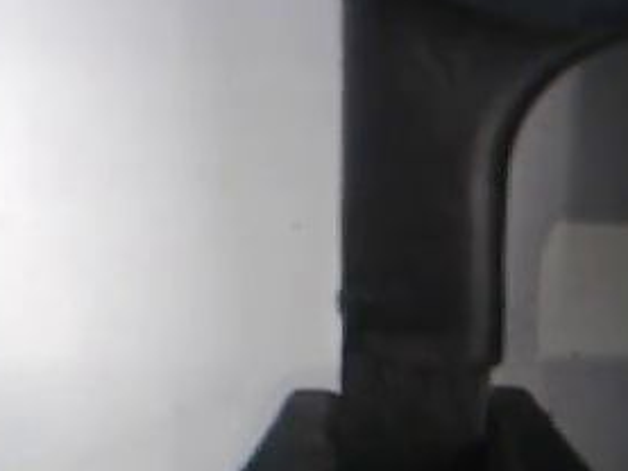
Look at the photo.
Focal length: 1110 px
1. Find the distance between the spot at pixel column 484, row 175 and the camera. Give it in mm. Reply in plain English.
It's roughly 92 millimeters from the lens.
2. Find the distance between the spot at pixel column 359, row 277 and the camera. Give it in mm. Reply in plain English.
It's roughly 97 millimeters from the lens.
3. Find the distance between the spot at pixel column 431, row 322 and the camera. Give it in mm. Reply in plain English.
It's roughly 97 millimeters from the lens.
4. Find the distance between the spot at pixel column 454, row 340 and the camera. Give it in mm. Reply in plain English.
It's roughly 98 millimeters from the lens.
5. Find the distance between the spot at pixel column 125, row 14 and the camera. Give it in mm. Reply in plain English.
It's roughly 130 millimeters from the lens.
